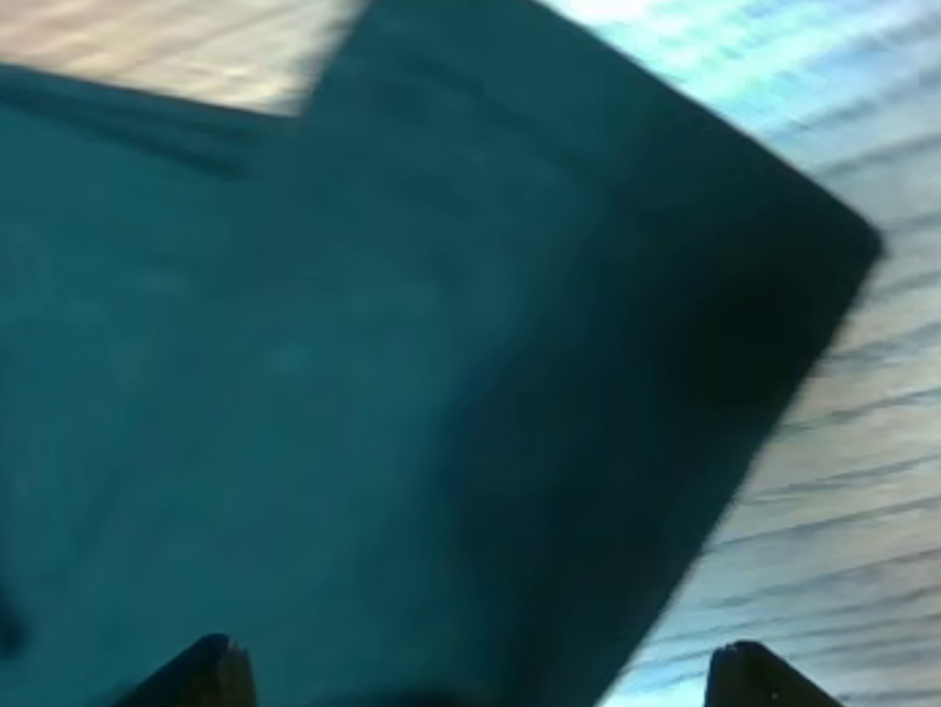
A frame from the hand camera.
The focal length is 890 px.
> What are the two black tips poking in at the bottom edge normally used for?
Gripping and picking up objects
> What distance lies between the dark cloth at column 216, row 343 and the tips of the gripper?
About 10.2 cm
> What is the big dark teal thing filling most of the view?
Apparently a piece of fabric
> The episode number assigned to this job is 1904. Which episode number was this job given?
This job was given episode number 1904.
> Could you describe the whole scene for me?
A dark teal, cloth-like item covers most of the view, with a corner pointing to the right. It lies on a pale, streaky surface that looks like wood grain, and two black gripper tips show along the bottom. The picture is rather blurry, and part of the teal item is in deep shadow.
